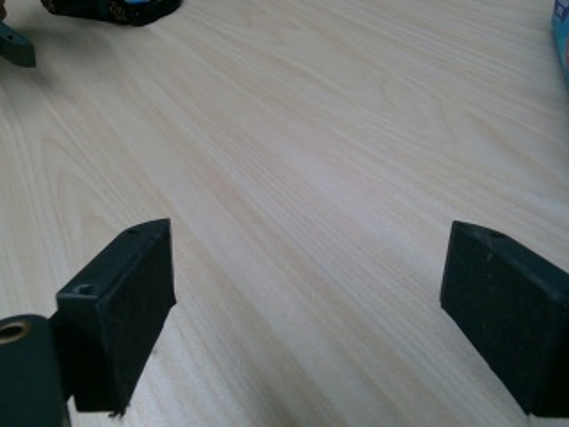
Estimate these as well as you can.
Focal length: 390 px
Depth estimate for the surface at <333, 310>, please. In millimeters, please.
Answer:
Approximately 146 mm.
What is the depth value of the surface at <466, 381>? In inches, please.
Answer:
Close to 5.0 in.
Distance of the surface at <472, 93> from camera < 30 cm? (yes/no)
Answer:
Yes.
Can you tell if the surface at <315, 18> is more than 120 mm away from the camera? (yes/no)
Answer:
Yes.
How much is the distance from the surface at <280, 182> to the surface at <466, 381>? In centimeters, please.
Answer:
Roughly 11.2 cm.
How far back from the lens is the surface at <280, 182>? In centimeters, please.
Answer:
The camera is 19.0 cm from the surface at <280, 182>.
